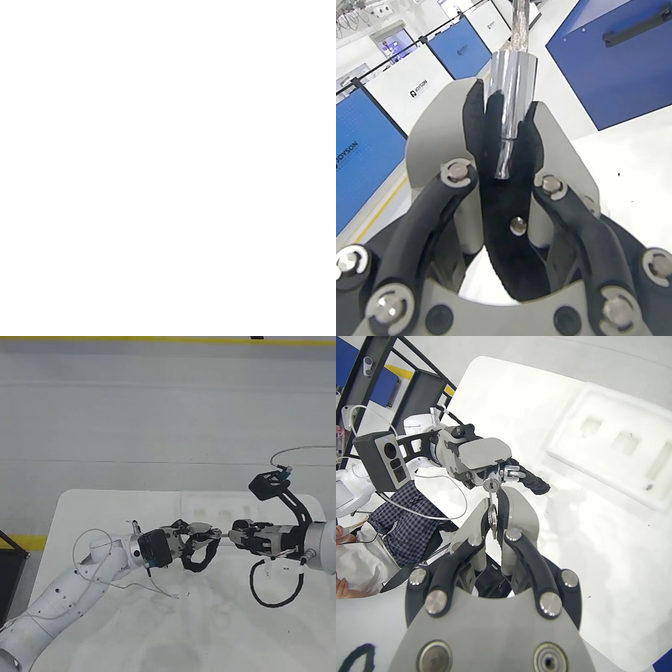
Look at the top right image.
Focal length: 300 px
How far back from the lens is the lock at pixel (512,85) (centimeters)? Round it. Answer: 11 centimetres.
In this picture, how far from the camera is the spot at (542,112) (centimeters)? Round it. Answer: 12 centimetres.
What's nearer the camera in this picture, the key at pixel (520,27) or the spot at (367,61)? Answer: The key at pixel (520,27).
the spot at (647,31) vs the spot at (355,24), which is further away Answer: The spot at (355,24).
What's the camera's distance to the spot at (425,41) (centimeters)? Round it. Answer: 427 centimetres.
Which is nearer to the camera, would you say: the spot at (619,186) or the spot at (525,260)? Answer: The spot at (525,260).
Measure the straight-line distance from the key at pixel (520,27) to the lock at pixel (512,85). Measure in centimeters. Round it. Answer: 3 centimetres.
How far is the spot at (619,186) located from the spot at (542,112) (centimeters)? Round it. Answer: 45 centimetres.
